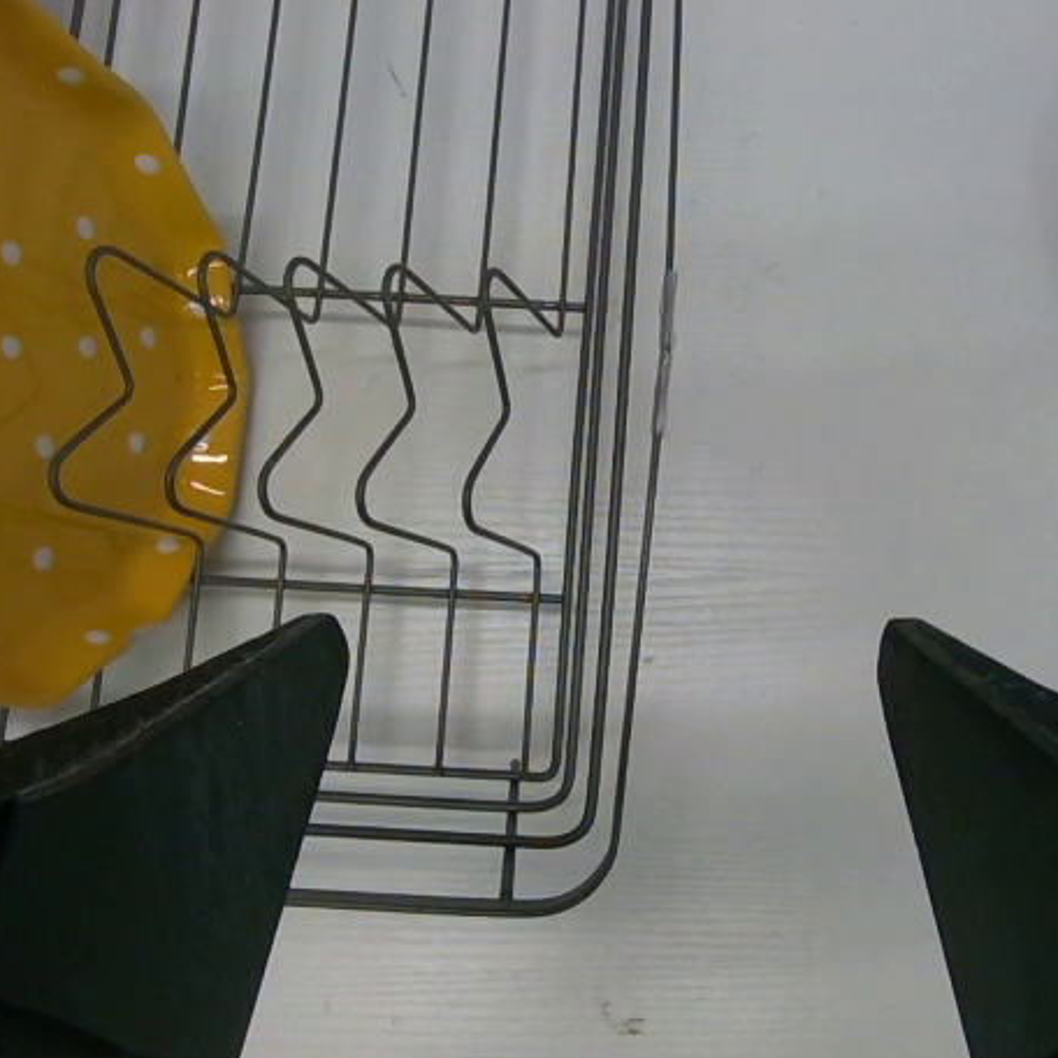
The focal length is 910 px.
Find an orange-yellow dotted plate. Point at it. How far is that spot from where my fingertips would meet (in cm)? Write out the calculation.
Where the fingertips would meet: pixel (610, 635), depth: about 14.9 cm
Orange-yellow dotted plate: pixel (42, 163), depth: about 26.8 cm
Forward = object depth - fingertip depth = 26.8 - 14.9 = 11.9 cm
Right of the fingertips: about -17.4 cm
Down from the fingertips: about -12.7 cm
Total distance = sqrt(forward^2 + right^2 + down^2) = sqrt(11.9^2 + (-17.4)^2 + (-12.7)^2) = 24.6 cm
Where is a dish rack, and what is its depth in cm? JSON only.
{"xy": [460, 124], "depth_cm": 36.7}
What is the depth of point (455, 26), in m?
0.373
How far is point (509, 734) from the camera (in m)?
0.334
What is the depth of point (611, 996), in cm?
32.3
